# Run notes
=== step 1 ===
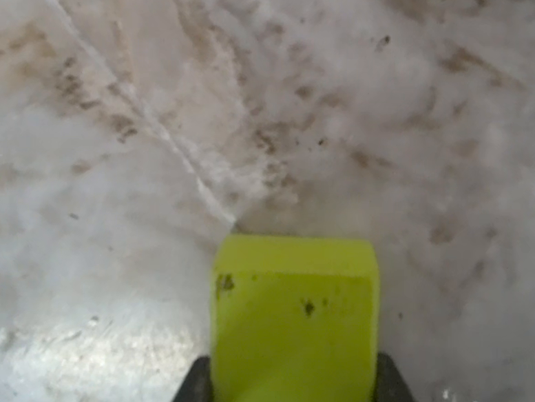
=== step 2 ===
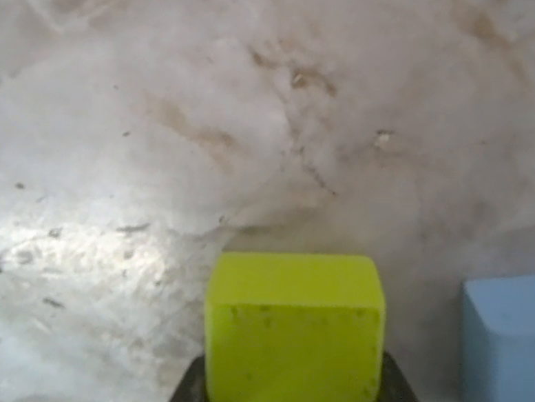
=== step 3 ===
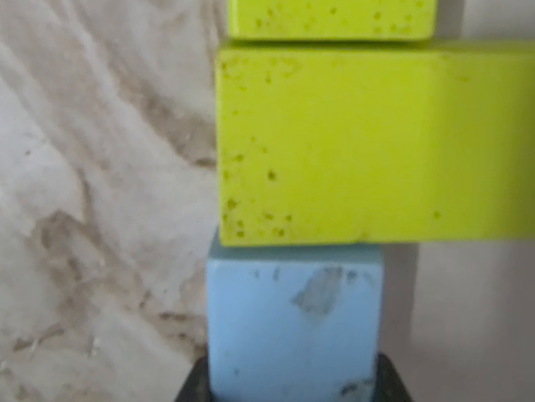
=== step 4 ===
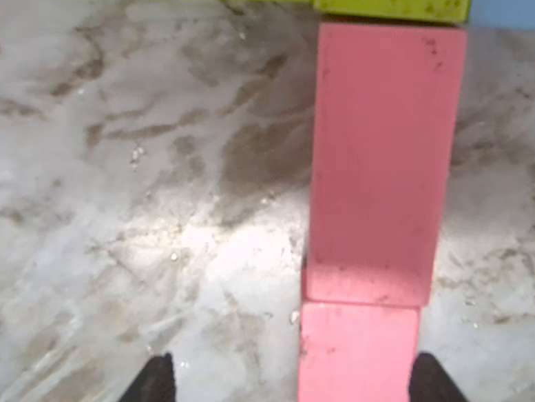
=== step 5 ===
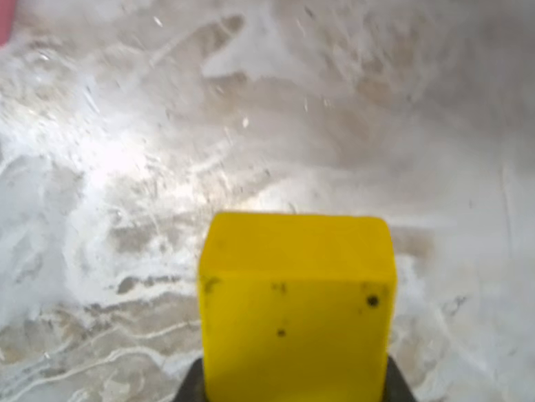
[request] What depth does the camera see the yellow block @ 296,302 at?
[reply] 7.5 cm
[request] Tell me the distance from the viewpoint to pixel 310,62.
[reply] 14.0 cm
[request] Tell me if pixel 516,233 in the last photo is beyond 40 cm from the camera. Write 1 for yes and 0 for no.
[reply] 0
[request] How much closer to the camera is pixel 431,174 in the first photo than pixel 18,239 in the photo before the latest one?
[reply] 4.3 cm
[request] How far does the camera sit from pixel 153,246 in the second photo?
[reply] 9.4 cm
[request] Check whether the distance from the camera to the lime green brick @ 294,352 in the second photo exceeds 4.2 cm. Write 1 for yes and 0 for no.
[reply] 1
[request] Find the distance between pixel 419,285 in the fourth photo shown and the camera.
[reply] 10.9 cm
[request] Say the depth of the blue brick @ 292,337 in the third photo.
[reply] 8.1 cm
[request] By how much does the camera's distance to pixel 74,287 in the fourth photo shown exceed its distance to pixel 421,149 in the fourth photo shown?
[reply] 4.4 cm
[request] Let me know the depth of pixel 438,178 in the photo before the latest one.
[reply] 9.7 cm
